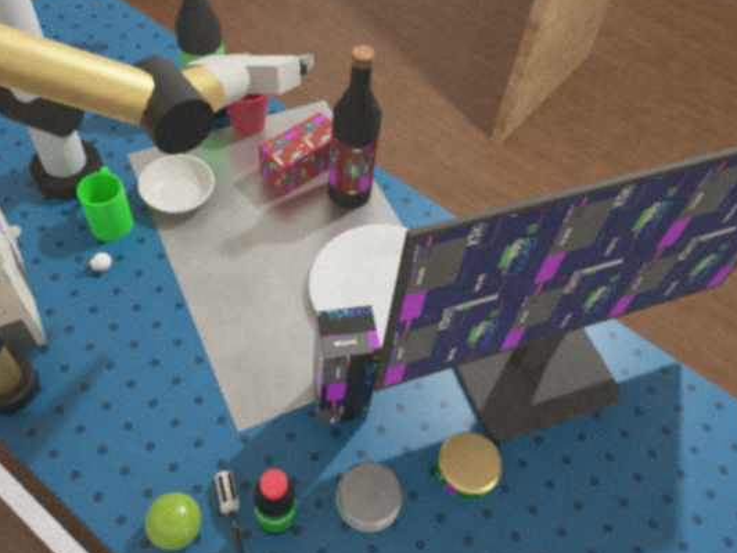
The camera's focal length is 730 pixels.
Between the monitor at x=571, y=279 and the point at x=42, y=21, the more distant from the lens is the point at x=42, y=21.
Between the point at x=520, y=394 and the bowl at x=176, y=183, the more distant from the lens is the bowl at x=176, y=183.
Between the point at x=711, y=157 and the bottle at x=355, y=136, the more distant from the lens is the bottle at x=355, y=136.
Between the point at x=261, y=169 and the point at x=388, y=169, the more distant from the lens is the point at x=388, y=169.
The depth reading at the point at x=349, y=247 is 118.6 cm.
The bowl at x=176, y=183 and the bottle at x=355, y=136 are 34.2 cm apart.
